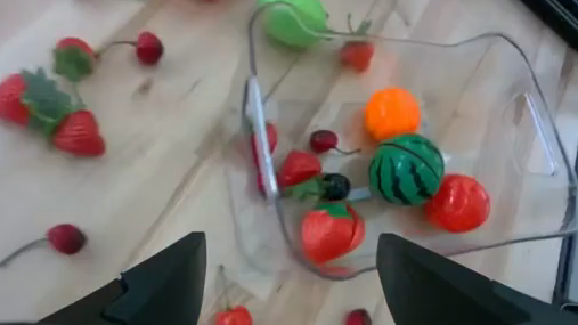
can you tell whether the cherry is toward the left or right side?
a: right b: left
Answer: b: left
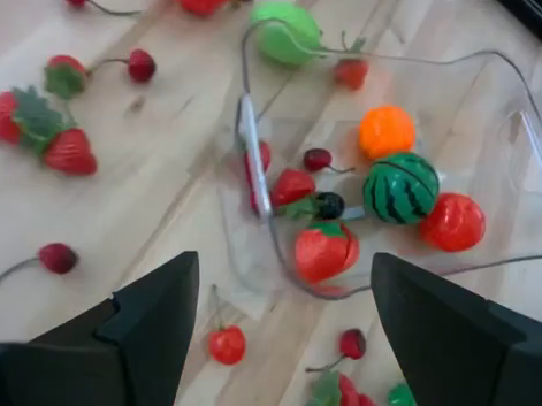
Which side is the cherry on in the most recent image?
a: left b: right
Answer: a: left
